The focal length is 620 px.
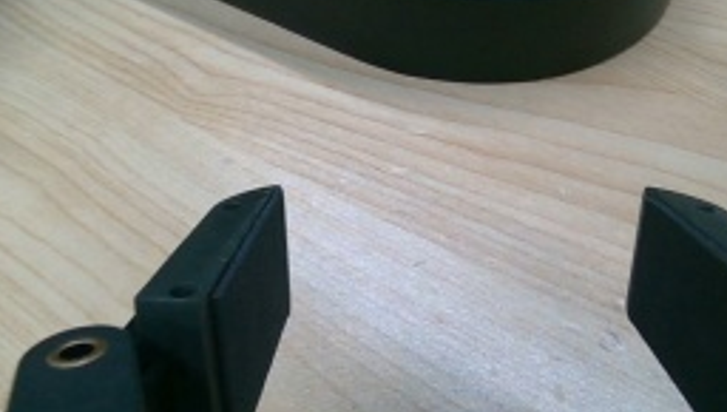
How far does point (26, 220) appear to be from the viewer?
0.158m

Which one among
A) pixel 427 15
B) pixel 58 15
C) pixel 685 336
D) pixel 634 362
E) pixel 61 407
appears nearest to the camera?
pixel 61 407

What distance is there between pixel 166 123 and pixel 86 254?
4.4cm

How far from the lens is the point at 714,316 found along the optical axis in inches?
3.00

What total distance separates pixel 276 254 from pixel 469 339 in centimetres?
5.6

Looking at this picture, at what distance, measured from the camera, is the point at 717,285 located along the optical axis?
0.076 metres

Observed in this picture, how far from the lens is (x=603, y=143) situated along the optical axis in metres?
0.166

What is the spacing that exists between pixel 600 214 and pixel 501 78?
0.053 m

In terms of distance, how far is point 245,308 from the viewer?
0.080 metres

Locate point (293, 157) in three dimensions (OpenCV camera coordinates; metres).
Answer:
(-0.018, -0.013, 0.168)

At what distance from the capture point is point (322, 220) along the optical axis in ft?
0.507

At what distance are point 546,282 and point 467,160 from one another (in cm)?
4.1

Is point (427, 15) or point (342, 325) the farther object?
point (427, 15)

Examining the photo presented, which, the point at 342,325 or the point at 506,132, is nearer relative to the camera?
the point at 342,325

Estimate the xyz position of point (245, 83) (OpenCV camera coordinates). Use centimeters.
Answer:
(-3.4, -3.6, 18.6)

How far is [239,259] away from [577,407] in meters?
0.081

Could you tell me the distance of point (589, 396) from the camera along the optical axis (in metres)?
0.124

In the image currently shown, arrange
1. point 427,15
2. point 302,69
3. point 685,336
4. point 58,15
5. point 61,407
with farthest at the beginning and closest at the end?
point 58,15, point 302,69, point 427,15, point 685,336, point 61,407

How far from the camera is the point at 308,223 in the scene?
154 millimetres

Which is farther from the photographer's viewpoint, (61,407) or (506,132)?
(506,132)

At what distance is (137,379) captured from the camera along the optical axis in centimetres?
6.3

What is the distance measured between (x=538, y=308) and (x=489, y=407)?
0.026m

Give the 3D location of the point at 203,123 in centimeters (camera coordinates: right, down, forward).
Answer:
(-4.4, -2.3, 17.6)
